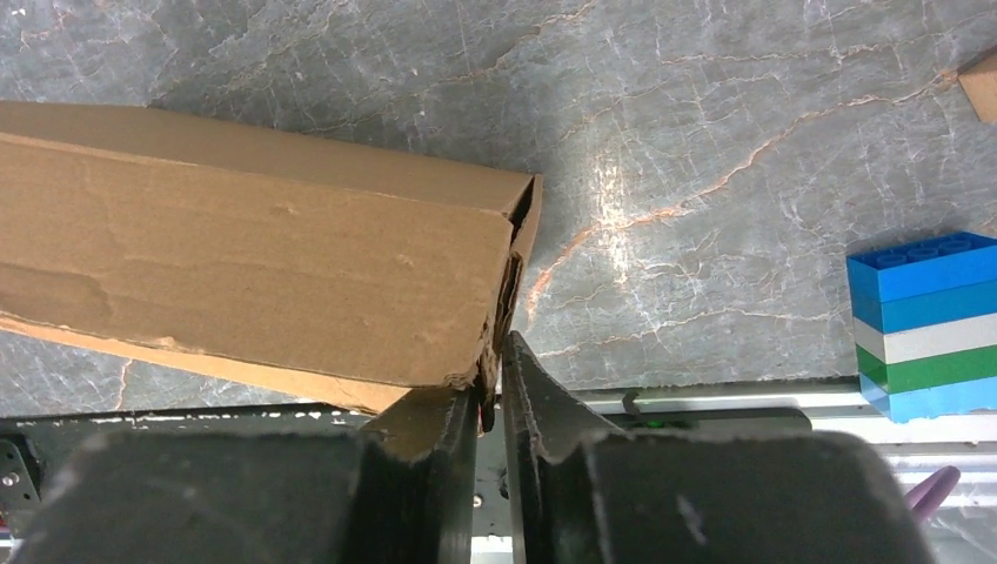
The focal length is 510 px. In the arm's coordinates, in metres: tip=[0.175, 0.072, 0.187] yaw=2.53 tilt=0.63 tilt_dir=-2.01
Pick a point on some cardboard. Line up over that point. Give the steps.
Cardboard: at (292, 263)
Going straight down, the gripper lands at: (529, 234)
Gap right in the picture ~ -0.051 m
Gap up in the picture ~ 0.025 m, ignoring height (the point only appears below the landing spot because of the viewpoint)
Picture right, in the arm's axes = (cos(yaw), sin(yaw)) = (cos(2.53), sin(2.53)) = (-0.819, 0.574)
Picture up, in the arm's axes = (-sin(yaw), cos(yaw)) = (-0.574, -0.819)
Move = gap right * picture right + gap up * picture up = -0.051 * (-0.819, 0.574) + 0.025 * (-0.574, -0.819) = (0.027, -0.050) m
Target = tip + move = (0.175, 0.072) + (0.027, -0.050) = (0.202, 0.022) m
Length of the move = sqrt(0.027**2 + (-0.050)**2) = 0.057 m
Lined up to begin with (within 0.02 m)? 0.057 >= 0.02, so no
